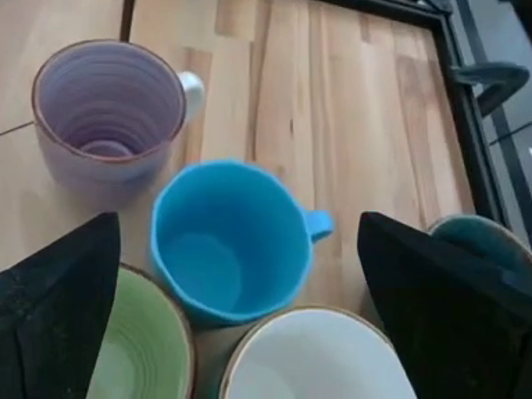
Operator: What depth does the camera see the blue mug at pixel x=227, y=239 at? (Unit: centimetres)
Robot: 32.4
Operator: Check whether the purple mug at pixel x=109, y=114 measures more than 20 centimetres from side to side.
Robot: no
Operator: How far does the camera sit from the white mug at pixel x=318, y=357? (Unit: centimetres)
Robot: 20.3
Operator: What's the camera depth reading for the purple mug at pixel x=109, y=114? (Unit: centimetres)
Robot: 32.7
